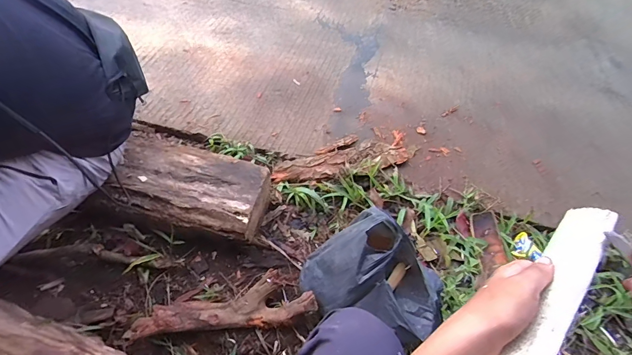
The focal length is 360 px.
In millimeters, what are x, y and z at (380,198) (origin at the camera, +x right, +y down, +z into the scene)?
(184, 60, 1039)

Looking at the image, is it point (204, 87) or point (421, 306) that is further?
point (204, 87)

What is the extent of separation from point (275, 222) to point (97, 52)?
58.7cm

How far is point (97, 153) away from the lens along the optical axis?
777 millimetres

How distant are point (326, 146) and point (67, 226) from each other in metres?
0.751

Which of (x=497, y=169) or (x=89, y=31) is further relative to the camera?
(x=497, y=169)

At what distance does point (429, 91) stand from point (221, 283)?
3.197ft

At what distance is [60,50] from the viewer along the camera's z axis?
68.0 centimetres

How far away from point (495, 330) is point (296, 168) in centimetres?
81.2

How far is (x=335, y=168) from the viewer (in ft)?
3.543

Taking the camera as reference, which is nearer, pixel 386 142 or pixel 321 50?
pixel 386 142

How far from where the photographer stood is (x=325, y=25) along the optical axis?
1578 mm

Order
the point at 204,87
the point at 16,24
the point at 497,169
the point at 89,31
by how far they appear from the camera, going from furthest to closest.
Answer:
the point at 204,87 > the point at 497,169 > the point at 89,31 > the point at 16,24

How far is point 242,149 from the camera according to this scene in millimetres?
1127

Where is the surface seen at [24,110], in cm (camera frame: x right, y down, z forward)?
(-51.5, -11.8, 64.4)

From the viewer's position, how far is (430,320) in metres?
0.757

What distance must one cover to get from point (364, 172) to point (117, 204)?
65.8 cm

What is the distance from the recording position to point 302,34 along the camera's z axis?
4.916 ft

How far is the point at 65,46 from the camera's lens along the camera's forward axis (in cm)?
68.9

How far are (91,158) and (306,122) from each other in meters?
0.638

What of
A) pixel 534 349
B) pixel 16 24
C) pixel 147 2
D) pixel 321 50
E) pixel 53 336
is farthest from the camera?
pixel 147 2

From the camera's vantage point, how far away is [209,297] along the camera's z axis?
85.3 cm

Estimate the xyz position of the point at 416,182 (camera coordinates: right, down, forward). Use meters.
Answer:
(0.299, 0.015, 1.082)
